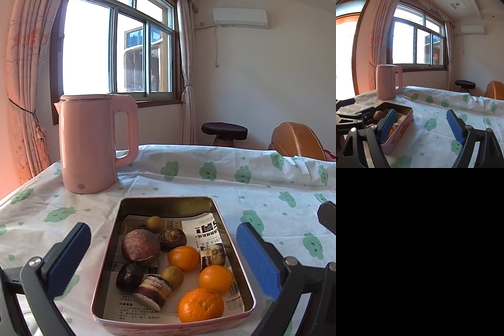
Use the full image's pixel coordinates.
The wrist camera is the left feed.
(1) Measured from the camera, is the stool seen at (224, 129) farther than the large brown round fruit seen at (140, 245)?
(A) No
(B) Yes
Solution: (B) Yes
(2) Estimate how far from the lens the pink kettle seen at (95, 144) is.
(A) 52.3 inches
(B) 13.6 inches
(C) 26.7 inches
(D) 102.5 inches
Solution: (B) 13.6 inches
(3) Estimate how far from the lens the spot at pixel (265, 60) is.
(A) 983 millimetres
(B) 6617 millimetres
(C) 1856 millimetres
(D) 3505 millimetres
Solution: (C) 1856 millimetres
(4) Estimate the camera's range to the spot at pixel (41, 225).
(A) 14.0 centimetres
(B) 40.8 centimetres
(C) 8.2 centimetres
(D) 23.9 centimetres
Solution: (D) 23.9 centimetres
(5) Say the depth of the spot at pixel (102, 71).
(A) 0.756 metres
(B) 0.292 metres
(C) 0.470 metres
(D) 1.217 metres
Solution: (D) 1.217 metres
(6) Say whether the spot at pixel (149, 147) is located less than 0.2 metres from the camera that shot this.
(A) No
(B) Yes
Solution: (A) No
